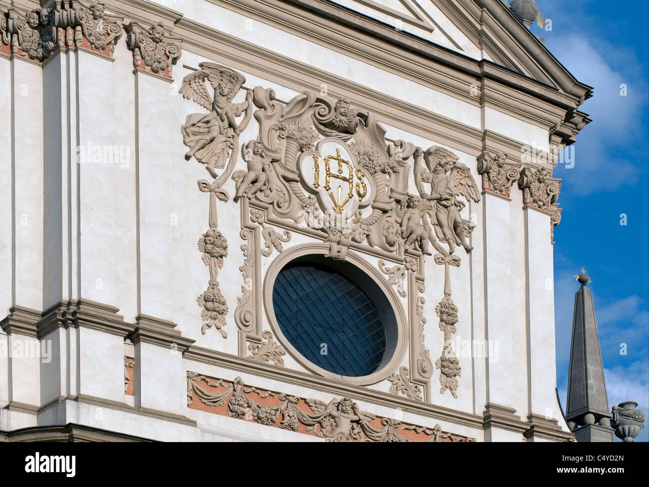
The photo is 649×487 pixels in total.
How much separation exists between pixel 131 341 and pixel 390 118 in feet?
20.0

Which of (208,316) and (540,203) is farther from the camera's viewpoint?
(540,203)

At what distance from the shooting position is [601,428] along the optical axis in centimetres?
2677

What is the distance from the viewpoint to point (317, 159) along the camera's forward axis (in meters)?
25.1

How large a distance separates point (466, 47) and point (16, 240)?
28.3 feet

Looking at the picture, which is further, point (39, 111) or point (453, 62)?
point (453, 62)

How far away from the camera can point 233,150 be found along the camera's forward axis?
79.7ft

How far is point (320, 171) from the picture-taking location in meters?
25.1

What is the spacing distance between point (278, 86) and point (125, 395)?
562 cm

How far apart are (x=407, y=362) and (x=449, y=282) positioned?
1566mm

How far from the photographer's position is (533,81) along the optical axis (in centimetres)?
2764

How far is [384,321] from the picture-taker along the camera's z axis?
25.2 meters

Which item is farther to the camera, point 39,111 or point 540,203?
point 540,203

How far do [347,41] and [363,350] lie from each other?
4.47m

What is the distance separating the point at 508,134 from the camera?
2747 cm

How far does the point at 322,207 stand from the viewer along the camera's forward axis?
2488cm

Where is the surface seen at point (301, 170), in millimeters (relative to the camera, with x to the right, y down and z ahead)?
(-317, -996, 24859)

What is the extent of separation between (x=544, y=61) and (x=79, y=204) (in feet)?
29.9

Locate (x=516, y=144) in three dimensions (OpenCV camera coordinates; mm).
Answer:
(2907, -1493, 27484)

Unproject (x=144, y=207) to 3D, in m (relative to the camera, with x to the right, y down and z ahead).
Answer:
(-2.26, -0.45, 22.84)

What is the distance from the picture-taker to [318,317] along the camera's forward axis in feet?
80.9
